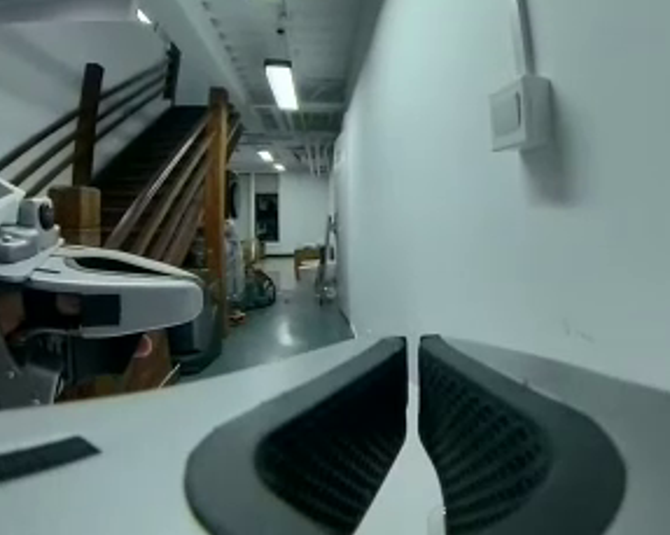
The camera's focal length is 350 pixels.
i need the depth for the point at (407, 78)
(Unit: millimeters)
1003 mm
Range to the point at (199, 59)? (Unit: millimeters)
2478 mm
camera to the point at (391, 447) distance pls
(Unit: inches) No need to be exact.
4 in
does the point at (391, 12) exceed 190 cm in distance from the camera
No
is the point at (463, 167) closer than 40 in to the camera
Yes
